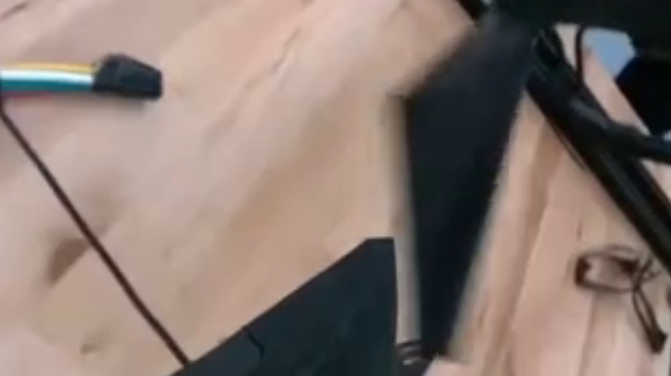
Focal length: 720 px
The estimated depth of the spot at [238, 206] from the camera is 16.7 inches.
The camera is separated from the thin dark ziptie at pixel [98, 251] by 14.3 inches.
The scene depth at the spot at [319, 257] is 17.7 inches.
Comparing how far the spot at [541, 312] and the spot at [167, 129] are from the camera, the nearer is the spot at [167, 129].
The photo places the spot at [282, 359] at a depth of 2.8 inches.
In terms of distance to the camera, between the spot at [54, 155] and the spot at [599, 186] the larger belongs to the spot at [599, 186].
